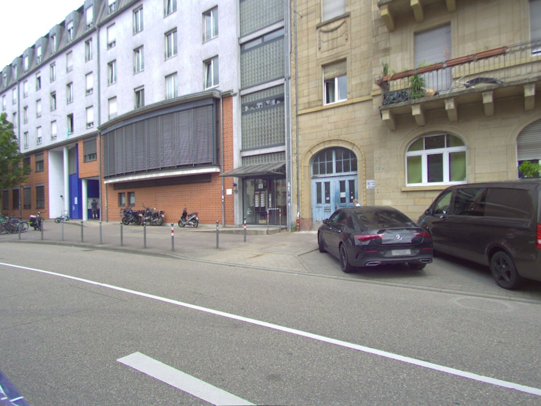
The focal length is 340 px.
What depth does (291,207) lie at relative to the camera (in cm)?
1601

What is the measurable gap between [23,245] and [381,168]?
15005 millimetres

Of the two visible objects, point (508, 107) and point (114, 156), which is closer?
point (508, 107)

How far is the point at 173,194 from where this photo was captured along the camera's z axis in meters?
21.3

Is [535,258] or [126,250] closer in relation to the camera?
[535,258]

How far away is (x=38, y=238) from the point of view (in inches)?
638

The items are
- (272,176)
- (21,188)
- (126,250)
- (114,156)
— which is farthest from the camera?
(21,188)

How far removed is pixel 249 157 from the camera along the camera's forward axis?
18193 mm

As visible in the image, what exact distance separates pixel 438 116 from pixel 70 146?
31.9m

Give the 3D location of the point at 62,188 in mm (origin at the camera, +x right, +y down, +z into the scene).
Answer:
(-21463, -1403, 33947)

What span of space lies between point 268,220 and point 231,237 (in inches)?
161

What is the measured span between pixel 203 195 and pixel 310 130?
25.1 feet

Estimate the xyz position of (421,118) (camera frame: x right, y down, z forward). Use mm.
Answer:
(5285, -2872, 12057)

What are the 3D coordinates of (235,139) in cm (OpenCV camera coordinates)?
(-188, -334, 1810)

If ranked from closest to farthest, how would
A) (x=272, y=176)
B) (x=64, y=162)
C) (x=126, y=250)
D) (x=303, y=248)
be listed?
(x=303, y=248)
(x=126, y=250)
(x=272, y=176)
(x=64, y=162)

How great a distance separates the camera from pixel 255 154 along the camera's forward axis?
1777 centimetres

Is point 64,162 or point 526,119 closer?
point 526,119

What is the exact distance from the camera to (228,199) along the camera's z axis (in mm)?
18478

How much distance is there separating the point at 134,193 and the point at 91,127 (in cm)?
848

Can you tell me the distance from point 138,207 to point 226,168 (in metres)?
8.78

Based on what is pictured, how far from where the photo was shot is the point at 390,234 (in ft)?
22.3

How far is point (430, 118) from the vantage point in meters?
12.2

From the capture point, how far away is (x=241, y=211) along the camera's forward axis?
18222 millimetres
